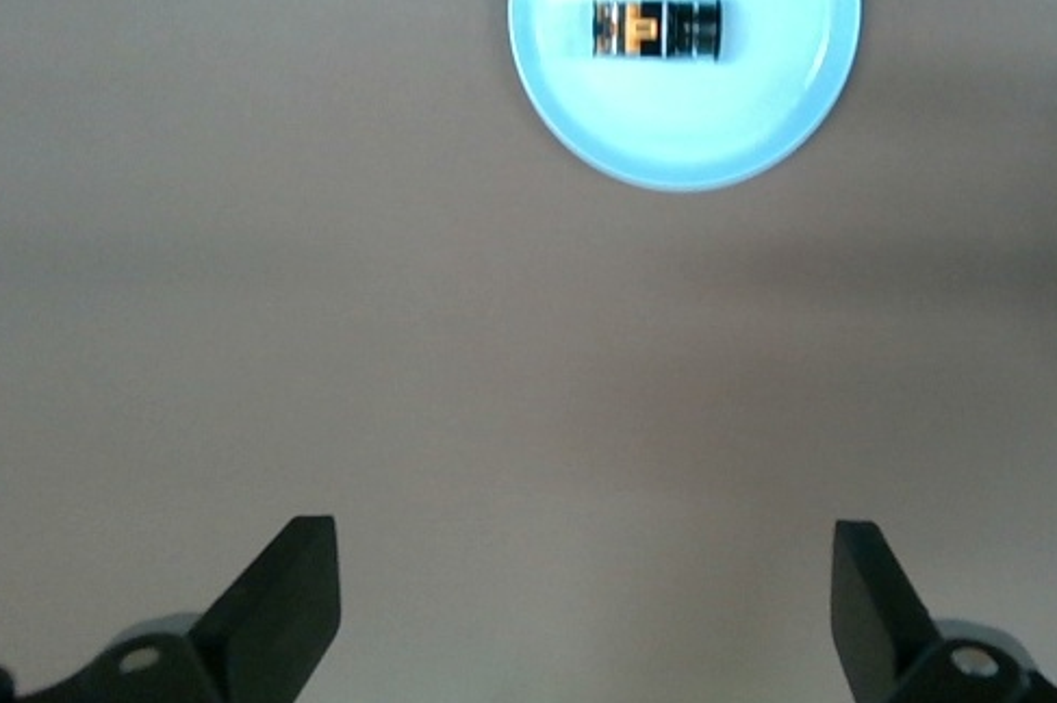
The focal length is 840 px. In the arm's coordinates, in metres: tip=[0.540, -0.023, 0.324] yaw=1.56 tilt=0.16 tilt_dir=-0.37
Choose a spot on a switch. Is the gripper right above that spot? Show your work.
Switch: at (654, 33)
Going straight down, the gripper lands at: (652, 217)
Error right in the image ≈ 0.004 m
Error up in the image ≈ 0.104 m
Image right, in the arm's axes = (cos(yaw), sin(yaw)) = (cos(1.56), sin(1.56)) = (0.011, 1.000)
Image up, in the arm's axes = (-sin(yaw), cos(yaw)) = (-1.000, 0.011)
Move = error right × image right + error up × image up = 0.004 × (0.011, 1.000) + 0.104 × (-1.000, 0.011) = (-0.104, 0.005) m
New position = tip + move = (0.540, -0.023) + (-0.104, 0.005) = (0.436, -0.018) m
Length of the move = √((-0.104)² + 0.005²) = 0.104 m
Lined up (within 0.02 m)? 0.104 ≥ 0.02, so no
